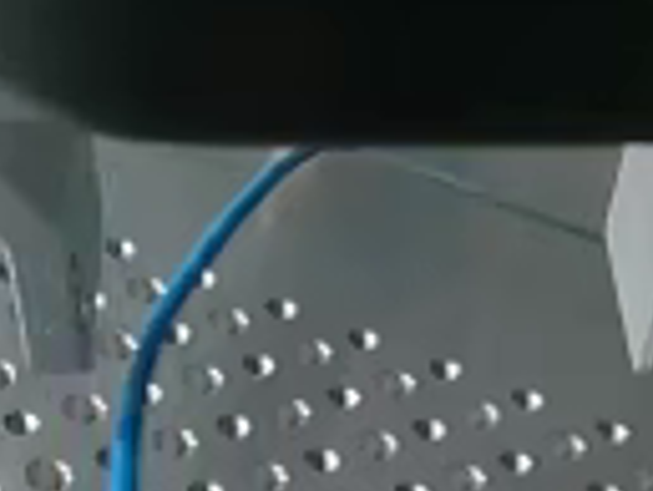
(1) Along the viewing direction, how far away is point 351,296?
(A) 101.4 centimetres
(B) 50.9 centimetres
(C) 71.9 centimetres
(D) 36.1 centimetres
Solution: D
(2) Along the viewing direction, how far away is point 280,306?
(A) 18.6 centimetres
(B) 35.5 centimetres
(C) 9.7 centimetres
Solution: B
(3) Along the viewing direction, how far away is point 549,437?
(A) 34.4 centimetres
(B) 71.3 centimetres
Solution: A
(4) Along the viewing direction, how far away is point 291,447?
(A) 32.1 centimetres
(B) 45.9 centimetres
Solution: A
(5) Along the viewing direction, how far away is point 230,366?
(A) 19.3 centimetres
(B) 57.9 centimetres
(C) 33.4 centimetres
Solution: C
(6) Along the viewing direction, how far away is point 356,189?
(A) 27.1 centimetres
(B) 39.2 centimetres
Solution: B
